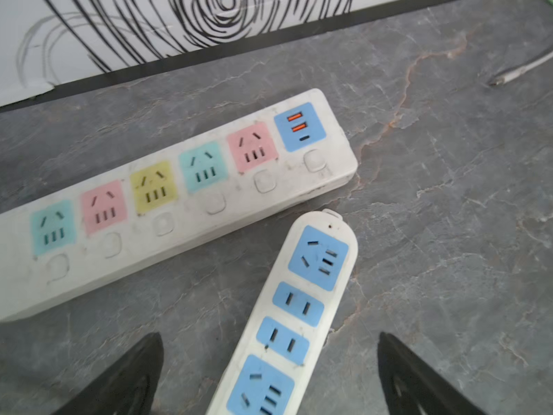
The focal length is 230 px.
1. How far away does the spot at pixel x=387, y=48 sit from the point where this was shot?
Roughly 24.6 cm from the viewpoint.
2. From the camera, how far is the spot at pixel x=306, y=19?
That's 28.6 cm.
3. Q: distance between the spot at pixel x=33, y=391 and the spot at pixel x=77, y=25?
Somewhere around 32.1 cm.
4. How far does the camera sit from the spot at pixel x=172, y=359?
The camera is 18.0 cm from the spot at pixel x=172, y=359.
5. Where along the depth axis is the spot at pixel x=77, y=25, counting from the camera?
Its depth is about 23.9 cm.
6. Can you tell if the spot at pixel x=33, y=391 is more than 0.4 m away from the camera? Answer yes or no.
no
